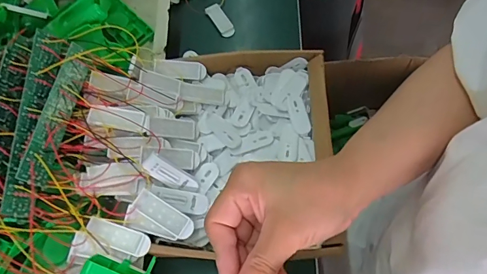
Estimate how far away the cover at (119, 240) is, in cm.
34.5
